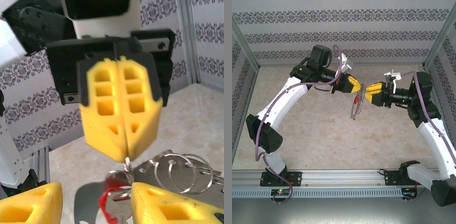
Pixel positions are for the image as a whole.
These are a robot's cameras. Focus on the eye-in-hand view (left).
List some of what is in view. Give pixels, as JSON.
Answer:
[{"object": "spare rings", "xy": [177, 170]}, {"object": "flat grey tag", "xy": [88, 211]}]

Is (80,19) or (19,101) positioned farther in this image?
(19,101)

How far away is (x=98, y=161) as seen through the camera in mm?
681

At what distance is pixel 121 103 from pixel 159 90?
1.03 inches

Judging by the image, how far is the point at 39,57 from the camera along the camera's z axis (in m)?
0.72

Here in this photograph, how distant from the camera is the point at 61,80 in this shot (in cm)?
16.6

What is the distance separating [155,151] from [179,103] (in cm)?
27.4

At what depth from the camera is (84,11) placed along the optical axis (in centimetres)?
13.8

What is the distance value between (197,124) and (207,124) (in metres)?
0.03

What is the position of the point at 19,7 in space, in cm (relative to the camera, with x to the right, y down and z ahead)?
(-10.4, -11.7, 21.8)

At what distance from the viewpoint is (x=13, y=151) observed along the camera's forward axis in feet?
1.49

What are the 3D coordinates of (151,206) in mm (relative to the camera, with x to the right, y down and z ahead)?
(14, 32, 69)

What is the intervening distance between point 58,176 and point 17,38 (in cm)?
54.4

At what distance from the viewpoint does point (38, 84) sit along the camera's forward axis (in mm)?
753

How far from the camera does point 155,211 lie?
0.07 m

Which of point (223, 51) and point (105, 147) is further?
point (223, 51)

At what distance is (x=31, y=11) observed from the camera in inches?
8.39

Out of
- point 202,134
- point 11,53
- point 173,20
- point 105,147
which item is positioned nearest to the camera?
point 105,147
